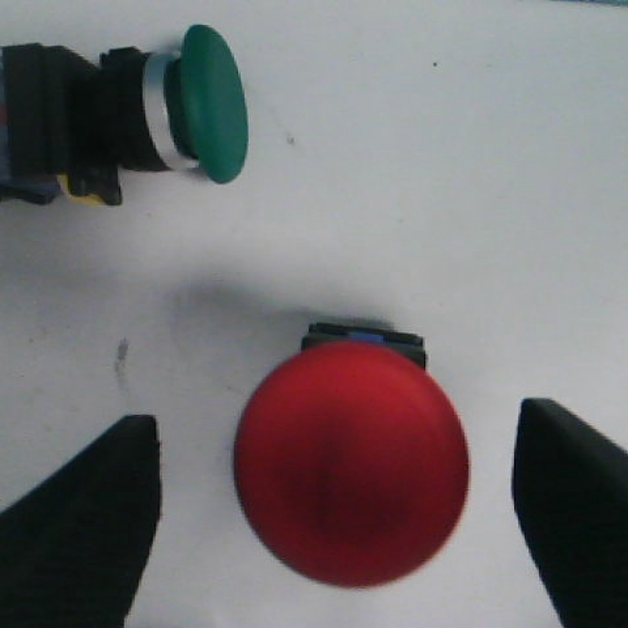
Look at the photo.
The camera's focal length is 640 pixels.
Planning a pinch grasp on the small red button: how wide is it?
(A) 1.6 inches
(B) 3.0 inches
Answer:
(A) 1.6 inches
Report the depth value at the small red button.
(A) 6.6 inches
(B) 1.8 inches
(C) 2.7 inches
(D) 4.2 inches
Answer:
(D) 4.2 inches
